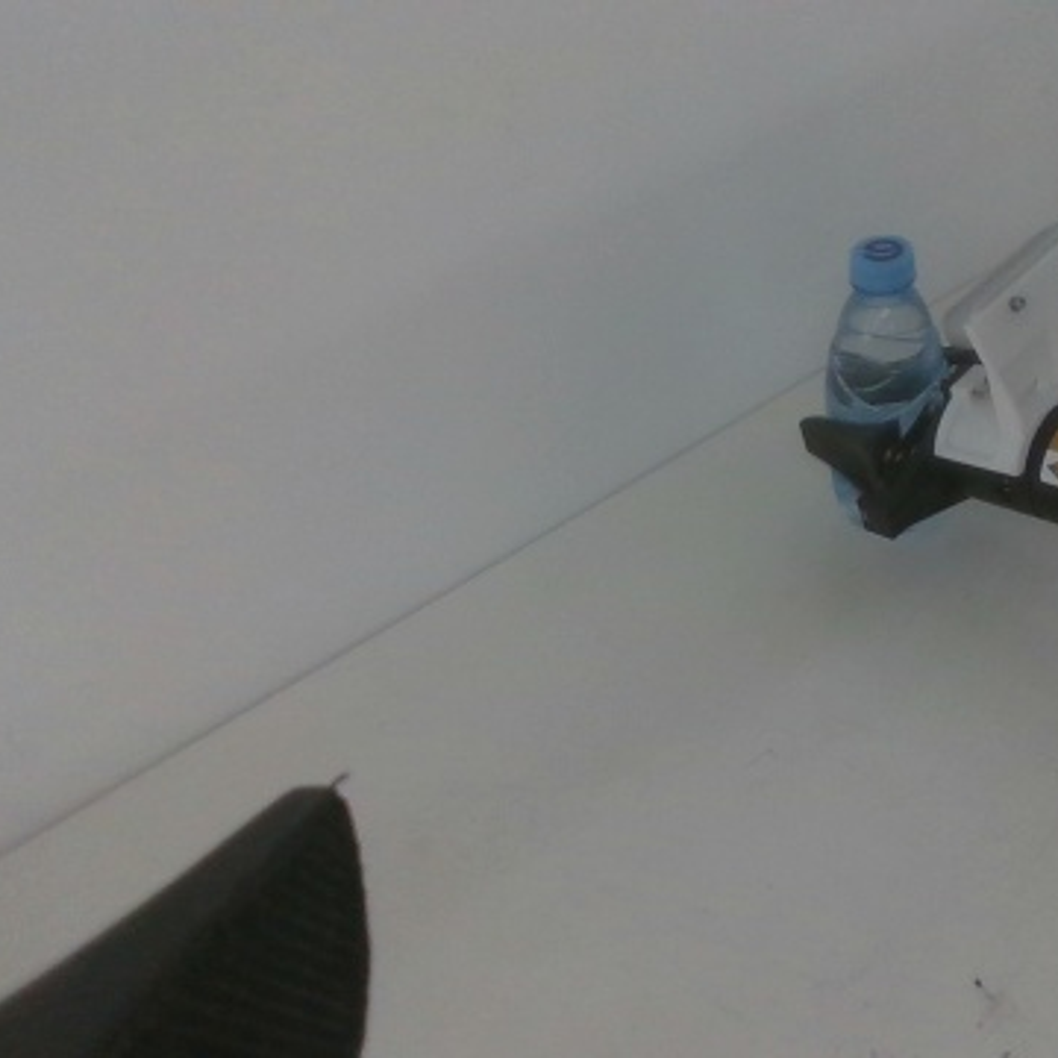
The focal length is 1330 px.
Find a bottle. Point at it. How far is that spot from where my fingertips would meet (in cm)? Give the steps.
Where the fingertips would meet: at (769, 876), depth ≈ 11.9 cm
Bottle: at (886, 368), depth ≈ 64.3 cm
Ahead = object depth - fingertip depth = 64.3 - 11.9 = 52.4 cm
Right of the fingertips ≈ 7.4 cm
Down from the fingertips ≈ -10.9 cm
Straight-line distance = √(ahead² + right² + down²) = √(52.4² + 7.4² + (-10.9)²) = 54.0 cm
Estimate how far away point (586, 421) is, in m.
0.754
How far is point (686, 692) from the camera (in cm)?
67.6
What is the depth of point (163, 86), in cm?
51.6
